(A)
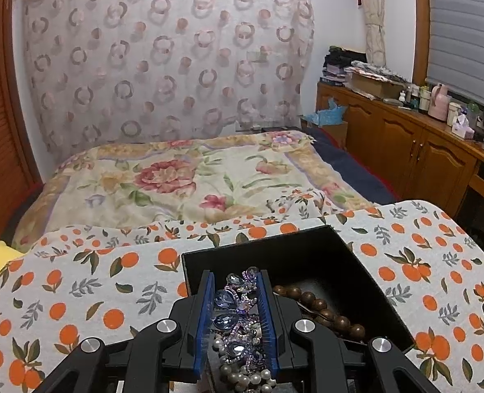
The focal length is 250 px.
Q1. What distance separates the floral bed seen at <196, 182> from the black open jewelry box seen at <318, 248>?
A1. 78 cm

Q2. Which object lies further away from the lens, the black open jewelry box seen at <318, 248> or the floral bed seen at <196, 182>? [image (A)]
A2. the floral bed

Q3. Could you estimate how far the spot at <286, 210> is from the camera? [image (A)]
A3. 70 cm

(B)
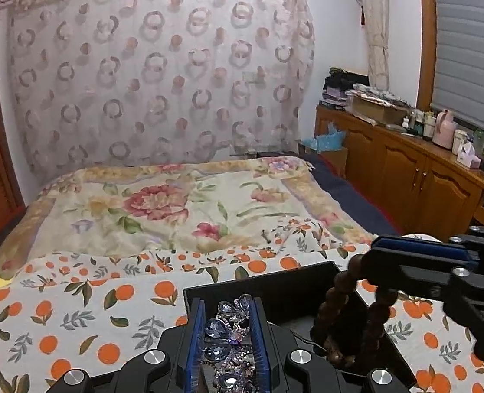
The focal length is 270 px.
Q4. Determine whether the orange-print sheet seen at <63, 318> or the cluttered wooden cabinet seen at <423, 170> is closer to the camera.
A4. the orange-print sheet

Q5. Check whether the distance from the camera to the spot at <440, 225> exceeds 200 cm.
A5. nope

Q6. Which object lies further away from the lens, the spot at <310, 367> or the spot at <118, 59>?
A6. the spot at <118, 59>

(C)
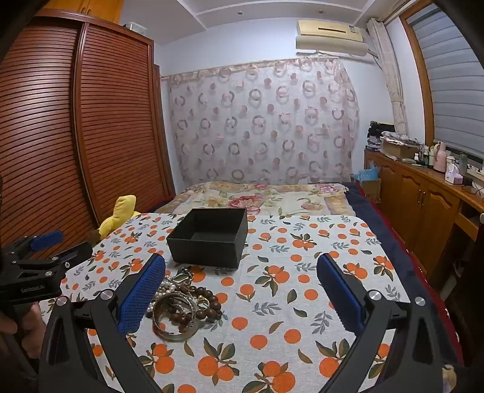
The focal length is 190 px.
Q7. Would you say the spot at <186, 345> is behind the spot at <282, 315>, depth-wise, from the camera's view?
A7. nope

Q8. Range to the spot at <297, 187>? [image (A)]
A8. 92 cm

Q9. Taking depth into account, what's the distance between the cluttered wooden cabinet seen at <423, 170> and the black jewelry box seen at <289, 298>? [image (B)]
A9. 143 cm

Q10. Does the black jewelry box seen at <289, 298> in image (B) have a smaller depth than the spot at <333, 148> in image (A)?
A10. yep

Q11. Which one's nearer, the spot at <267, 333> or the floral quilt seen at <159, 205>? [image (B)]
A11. the spot at <267, 333>

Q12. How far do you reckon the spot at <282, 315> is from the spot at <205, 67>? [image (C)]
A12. 251 cm

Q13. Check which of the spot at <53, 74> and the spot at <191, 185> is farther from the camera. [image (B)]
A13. the spot at <53, 74>

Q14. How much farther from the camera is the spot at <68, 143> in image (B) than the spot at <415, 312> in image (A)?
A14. 148 cm

